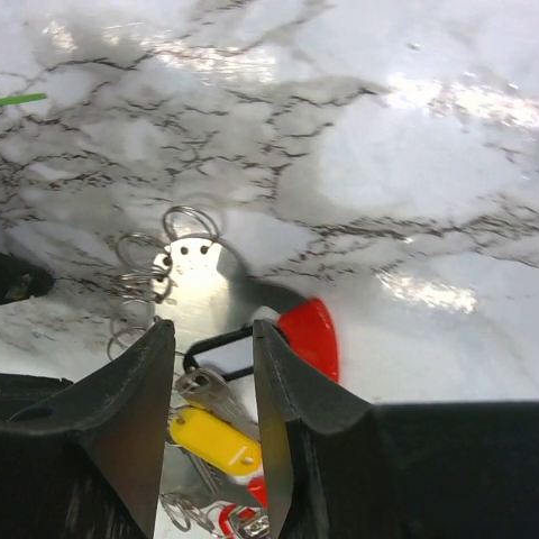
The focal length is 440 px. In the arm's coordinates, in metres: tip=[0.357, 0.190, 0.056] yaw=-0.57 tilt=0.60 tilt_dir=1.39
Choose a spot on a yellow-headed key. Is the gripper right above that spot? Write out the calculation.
Yellow-headed key: pixel (198, 431)
Where the gripper would land: (238, 289)
Offset right in the picture ≈ -0.018 m
Offset up in the picture ≈ -0.071 m
Picture right, in the arm's axes = (cos(yaw), sin(yaw)) = (cos(-0.57), sin(-0.57)) = (0.842, -0.540)
Picture up, in the arm's axes = (-sin(yaw), cos(yaw)) = (0.540, 0.842)
Move = offset right × picture right + offset up × picture up = -0.018 × (0.842, -0.540) + (-0.071) × (0.540, 0.842) = (-0.053, -0.050) m
New position = tip + move = (0.357, 0.190) + (-0.053, -0.050) = (0.304, 0.140) m
Length of the move = √((-0.053)² + (-0.050)²) = 0.073 m
Lined up (within 0.02 m)? 0.073 ≥ 0.02, so no
